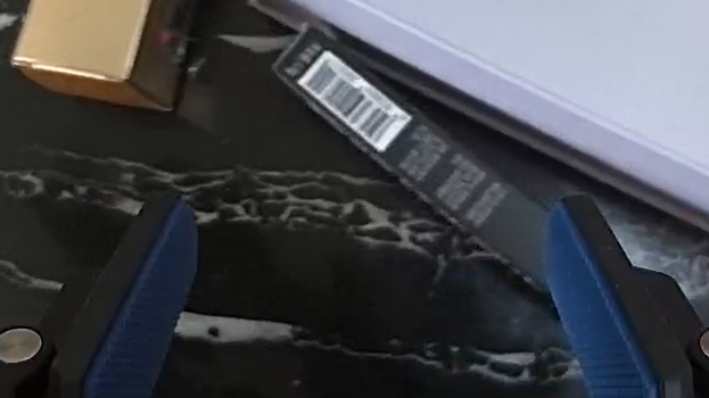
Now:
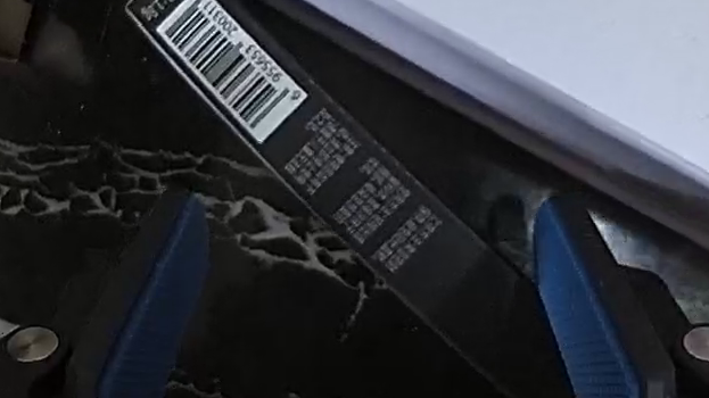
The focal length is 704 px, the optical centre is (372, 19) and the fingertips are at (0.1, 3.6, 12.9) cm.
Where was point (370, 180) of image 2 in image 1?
[458, 168]
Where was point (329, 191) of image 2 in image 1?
[431, 178]
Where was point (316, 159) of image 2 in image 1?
[421, 158]
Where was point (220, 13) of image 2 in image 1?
[344, 67]
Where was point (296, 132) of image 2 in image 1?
[405, 142]
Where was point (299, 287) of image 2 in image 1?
[395, 261]
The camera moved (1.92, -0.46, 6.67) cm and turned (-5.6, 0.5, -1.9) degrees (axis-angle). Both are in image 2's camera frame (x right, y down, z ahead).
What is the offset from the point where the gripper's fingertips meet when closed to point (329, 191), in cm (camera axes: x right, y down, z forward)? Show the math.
Same point in image 1: (431, 178)
Lens distortion: small
Without the rotation = (431, 178) rotated by (5.6, -0.5, 1.9) degrees = (420, 109)
Disparity in x = 420 - 329 = 91 px
Pixels from centre = 420 - 372 = 48 px
Depth = (focal length * move right - pixels from centre * move ahead) / disparity = (704 * 1.92 - 48 * 6.67) / 91 = (1351.68 - 320.16) / 91 = 1031.52 / 91 = 11.3 cm
Right of the camera = (x - centre x) * depth / focal length = (329 - 372) * 11.3 / 704 = -0.7 cm
Down from the camera = (y - centre y) * depth / focal length = (191 - 19) * 11.3 / 704 = 2.8 cm
Offset = (right, down, depth) - fingertips = (-0.7, 2.8, 11.3) - (0.1, 3.6, 12.9) = (-0.8, -0.8, -1.6) cm
Between the fingers? maybe
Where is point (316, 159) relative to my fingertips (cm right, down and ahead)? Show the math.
Same point in image 1: (421, 158)
Lens distortion: small
Without the rotation = (421, 158) rotated by (5.6, -0.5, 1.9) degrees = (411, 89)
Disparity in x = 411 - 316 = 95 px
Pixels from centre = 411 - 372 = 39 px
Depth = (focal length * move right - pixels from centre * move ahead) / disparity = (704 * 1.92 - 39 * 6.67) / 95 = (1351.68 - 260.13) / 95 = 1091.55 / 95 = 11.5 cm
Right of the camera = (x - centre x) * depth / focal length = (316 - 372) * 11.5 / 704 = -0.9 cm
Down from the camera = (y - centre y) * depth / focal length = (159 - 19) * 11.5 / 704 = 2.3 cm
Offset = (right, down, depth) - fingertips = (-0.9, 2.3, 11.5) - (0.1, 3.6, 12.9) = (-1.0, -1.3, -1.4) cm
Between the fingers? maybe
